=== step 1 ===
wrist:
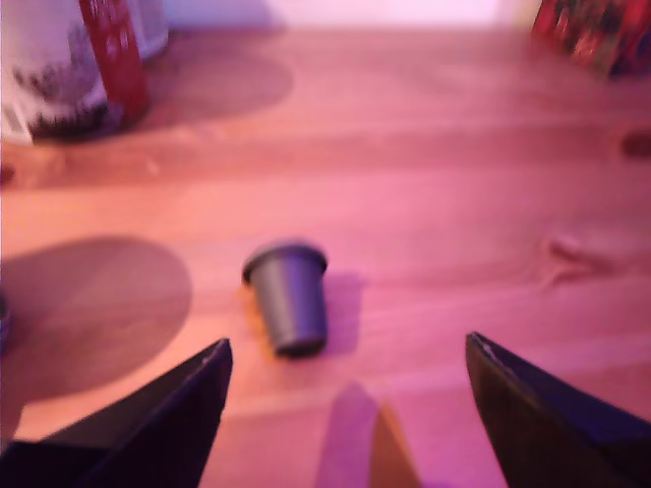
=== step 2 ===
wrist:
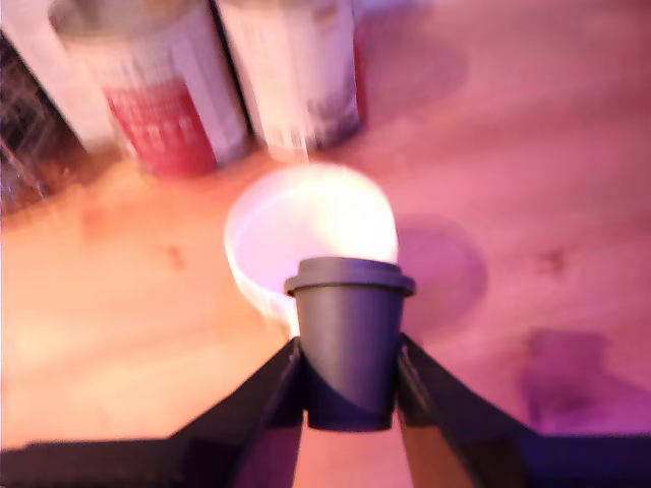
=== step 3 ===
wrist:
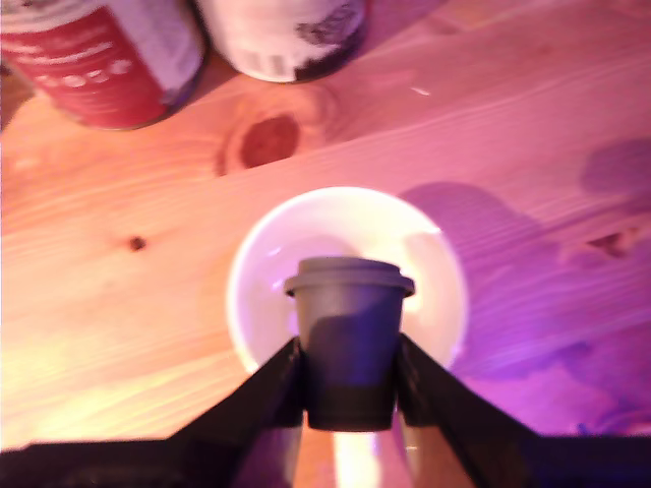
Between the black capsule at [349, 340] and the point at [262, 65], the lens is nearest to the black capsule at [349, 340].
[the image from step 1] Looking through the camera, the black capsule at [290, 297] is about 17.7 cm away.
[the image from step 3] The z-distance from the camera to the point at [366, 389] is 10.9 cm.
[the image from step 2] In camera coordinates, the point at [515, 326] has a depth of 27.0 cm.
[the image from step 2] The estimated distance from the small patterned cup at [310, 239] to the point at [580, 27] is 35.7 cm.
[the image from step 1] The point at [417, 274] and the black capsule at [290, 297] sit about 7.5 cm from each other.
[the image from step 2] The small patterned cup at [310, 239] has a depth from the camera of 27.4 cm.
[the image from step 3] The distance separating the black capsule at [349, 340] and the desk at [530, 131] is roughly 21.0 cm.
